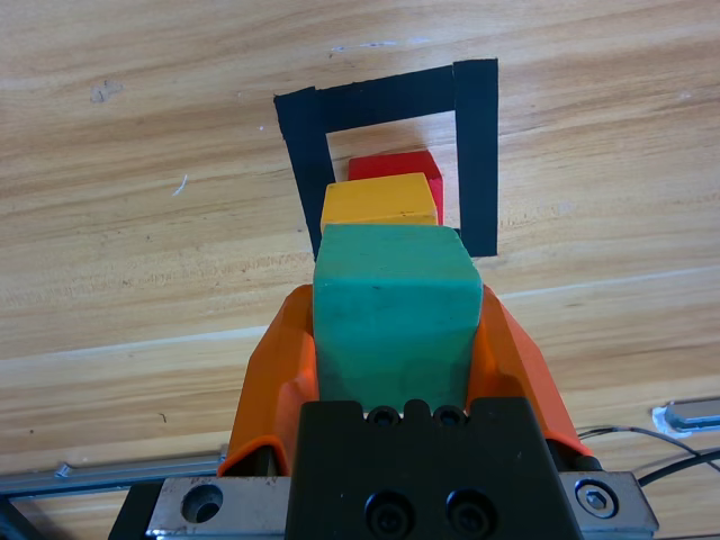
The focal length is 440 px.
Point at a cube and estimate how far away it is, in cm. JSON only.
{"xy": [393, 309], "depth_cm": 10.9}
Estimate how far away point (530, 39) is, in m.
0.191
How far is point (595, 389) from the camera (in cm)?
30.5
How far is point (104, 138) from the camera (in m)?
0.214
